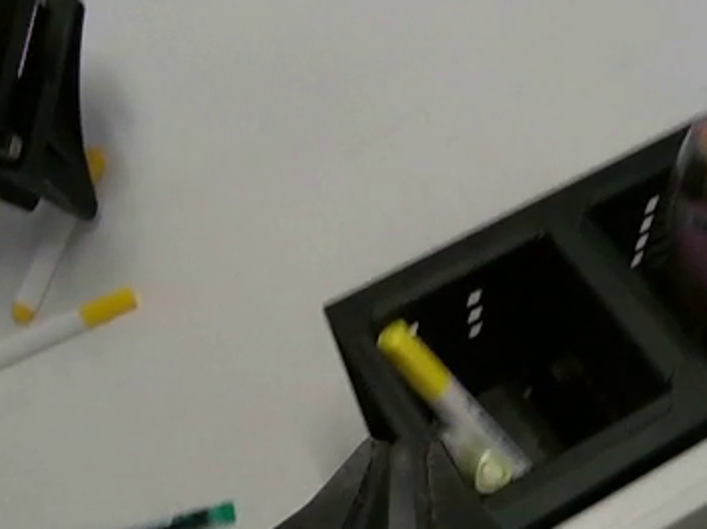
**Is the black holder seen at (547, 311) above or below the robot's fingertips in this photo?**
above

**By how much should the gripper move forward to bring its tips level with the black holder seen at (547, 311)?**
14.1 cm

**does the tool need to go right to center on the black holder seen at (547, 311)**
yes

